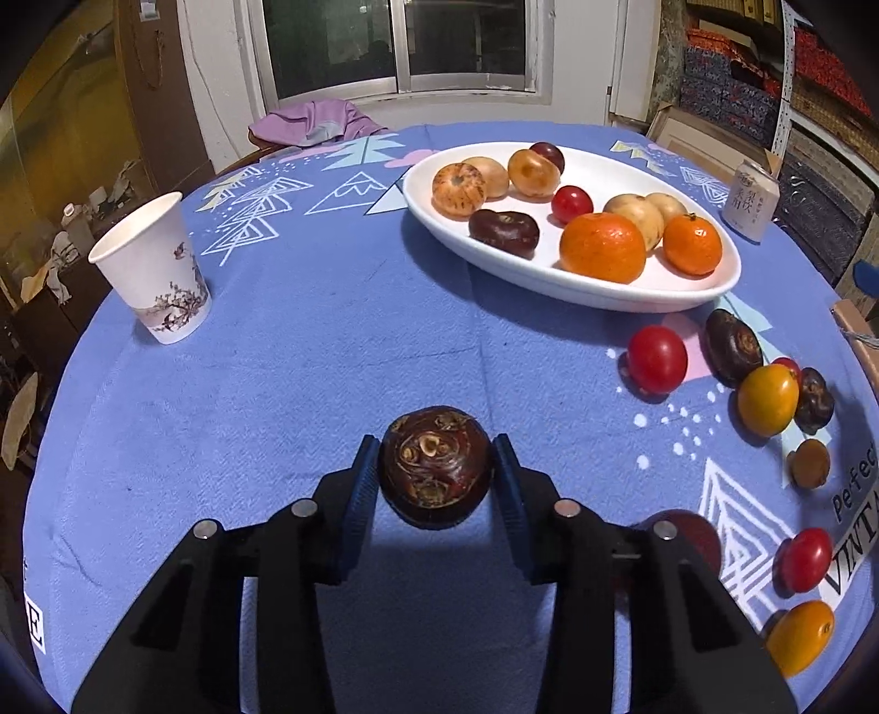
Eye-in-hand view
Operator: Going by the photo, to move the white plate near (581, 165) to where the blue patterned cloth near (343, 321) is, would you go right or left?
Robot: left
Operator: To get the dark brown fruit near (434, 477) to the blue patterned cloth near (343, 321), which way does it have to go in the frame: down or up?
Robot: up
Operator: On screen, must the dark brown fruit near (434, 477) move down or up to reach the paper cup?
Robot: up
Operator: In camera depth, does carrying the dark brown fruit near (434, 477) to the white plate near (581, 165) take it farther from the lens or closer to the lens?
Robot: farther
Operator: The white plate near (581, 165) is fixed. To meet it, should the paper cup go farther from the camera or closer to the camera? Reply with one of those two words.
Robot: farther
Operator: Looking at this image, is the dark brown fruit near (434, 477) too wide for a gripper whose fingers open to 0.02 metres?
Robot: yes
